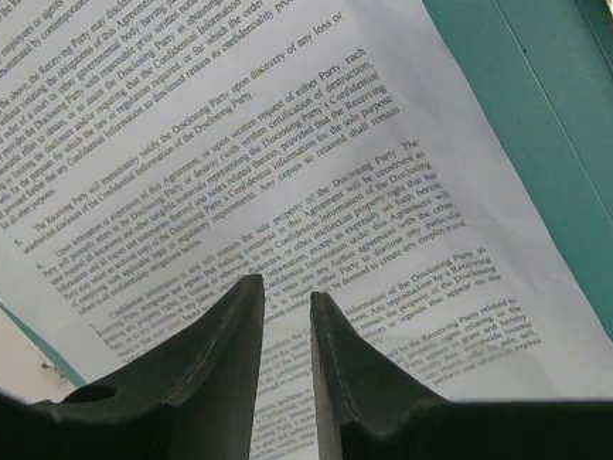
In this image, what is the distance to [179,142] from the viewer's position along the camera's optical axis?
20.2 cm

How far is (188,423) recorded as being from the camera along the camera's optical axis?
77 millimetres

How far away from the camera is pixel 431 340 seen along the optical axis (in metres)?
0.222

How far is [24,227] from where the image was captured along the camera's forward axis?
0.738ft

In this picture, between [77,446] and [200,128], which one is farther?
[200,128]

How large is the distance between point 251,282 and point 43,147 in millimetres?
112

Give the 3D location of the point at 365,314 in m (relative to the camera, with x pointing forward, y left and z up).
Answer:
(0.221, -0.024, -0.034)

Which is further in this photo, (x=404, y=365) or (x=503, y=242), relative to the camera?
(x=404, y=365)

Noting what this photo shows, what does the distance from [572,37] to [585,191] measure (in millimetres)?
52

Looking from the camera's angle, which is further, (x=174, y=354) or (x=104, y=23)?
(x=104, y=23)

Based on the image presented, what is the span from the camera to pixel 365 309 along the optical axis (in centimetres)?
21.9

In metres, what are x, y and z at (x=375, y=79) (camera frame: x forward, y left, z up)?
(0.181, -0.023, 0.049)

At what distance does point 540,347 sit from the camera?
0.217m

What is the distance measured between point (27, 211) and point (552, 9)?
0.204 m

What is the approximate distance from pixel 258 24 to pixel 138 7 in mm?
41

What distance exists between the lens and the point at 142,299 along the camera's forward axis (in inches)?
9.15

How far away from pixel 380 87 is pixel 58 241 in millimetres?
143

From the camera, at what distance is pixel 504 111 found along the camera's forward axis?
0.183 meters

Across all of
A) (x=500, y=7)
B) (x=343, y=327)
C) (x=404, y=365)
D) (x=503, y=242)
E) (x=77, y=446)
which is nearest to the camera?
(x=77, y=446)

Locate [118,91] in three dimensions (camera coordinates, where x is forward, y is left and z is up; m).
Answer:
(0.196, 0.067, 0.049)

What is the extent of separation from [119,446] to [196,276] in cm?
17.7

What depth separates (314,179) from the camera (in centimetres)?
20.2

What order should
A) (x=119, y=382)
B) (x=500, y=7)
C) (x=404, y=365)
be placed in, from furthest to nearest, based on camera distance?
1. (x=404, y=365)
2. (x=500, y=7)
3. (x=119, y=382)
